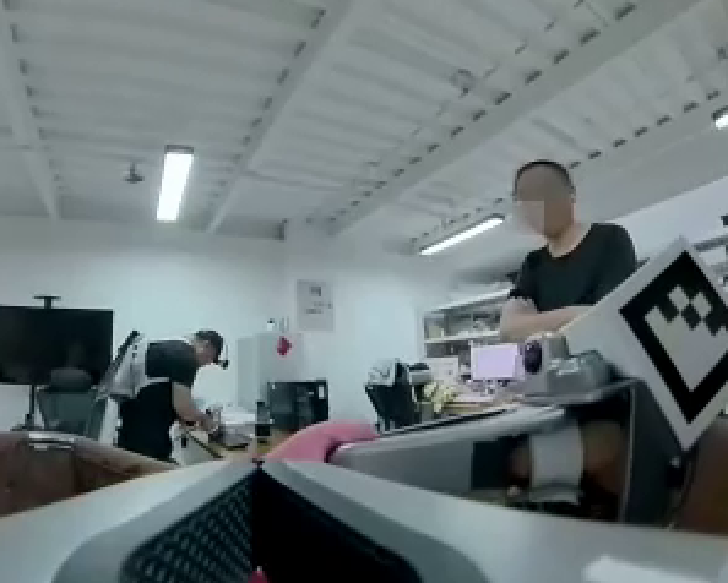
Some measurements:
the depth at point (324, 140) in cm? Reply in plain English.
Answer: In this image, the depth of point (324, 140) is roughly 297 cm.
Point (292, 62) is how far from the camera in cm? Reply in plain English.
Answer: The range from the camera to point (292, 62) is 218 cm.
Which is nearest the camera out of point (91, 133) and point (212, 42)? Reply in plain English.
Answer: In this photo, of point (91, 133) and point (212, 42), the one closer to the camera is point (212, 42).
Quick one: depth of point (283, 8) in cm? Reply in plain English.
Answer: From the lens, point (283, 8) is about 178 cm away.
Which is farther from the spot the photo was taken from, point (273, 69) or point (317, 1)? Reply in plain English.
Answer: Of point (273, 69) and point (317, 1), the more distant from the viewpoint is point (273, 69).
